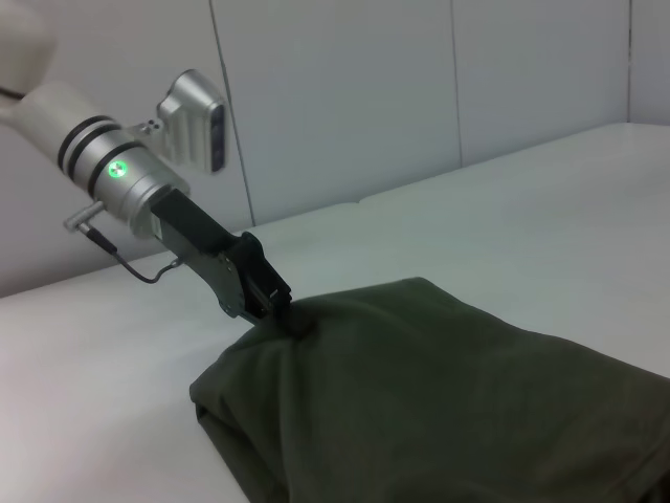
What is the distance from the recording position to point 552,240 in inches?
27.78

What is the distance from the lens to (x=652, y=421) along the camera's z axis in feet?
1.27

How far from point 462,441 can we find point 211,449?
0.551ft

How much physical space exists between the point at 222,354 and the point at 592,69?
3.167 ft

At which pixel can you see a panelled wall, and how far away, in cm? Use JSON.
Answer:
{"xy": [419, 85], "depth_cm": 102.8}

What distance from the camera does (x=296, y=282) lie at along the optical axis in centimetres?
70.2

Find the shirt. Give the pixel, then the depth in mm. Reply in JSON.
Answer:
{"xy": [440, 398], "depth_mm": 439}

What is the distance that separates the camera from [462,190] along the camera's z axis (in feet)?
3.14

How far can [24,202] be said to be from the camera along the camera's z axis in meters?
0.81

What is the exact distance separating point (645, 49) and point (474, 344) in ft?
3.02

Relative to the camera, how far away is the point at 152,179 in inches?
19.37

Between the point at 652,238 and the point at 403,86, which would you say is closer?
the point at 652,238

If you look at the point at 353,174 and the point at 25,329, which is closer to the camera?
the point at 25,329

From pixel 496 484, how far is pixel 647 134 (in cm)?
94.1

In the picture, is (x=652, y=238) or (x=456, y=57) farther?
(x=456, y=57)

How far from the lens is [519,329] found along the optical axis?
1.675 ft

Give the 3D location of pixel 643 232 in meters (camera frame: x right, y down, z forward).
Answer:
(0.323, -0.023, 0.686)

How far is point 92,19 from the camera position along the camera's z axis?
796 millimetres

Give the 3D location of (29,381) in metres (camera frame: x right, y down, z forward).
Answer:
(-0.277, 0.114, 0.570)
